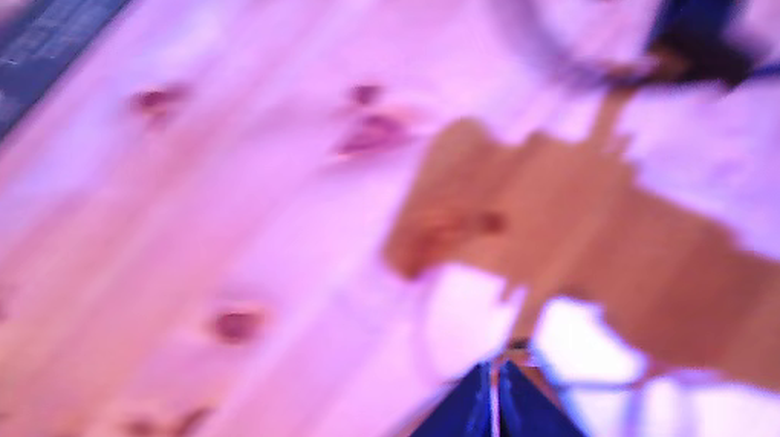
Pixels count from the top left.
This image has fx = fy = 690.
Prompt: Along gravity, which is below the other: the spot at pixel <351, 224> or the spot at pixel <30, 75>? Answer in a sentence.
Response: Of the spot at pixel <351, 224> and the spot at pixel <30, 75>, the spot at pixel <351, 224> is lower.

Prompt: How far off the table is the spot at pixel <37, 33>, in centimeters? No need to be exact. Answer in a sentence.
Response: Measured up from the table, the spot at pixel <37, 33> is at 4 centimetres.

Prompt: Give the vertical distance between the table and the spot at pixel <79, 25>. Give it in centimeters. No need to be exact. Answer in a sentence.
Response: The spot at pixel <79, 25> is 2 centimetres above the table.

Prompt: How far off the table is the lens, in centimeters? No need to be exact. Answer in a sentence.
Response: The lens's height over the table is 36 centimetres.

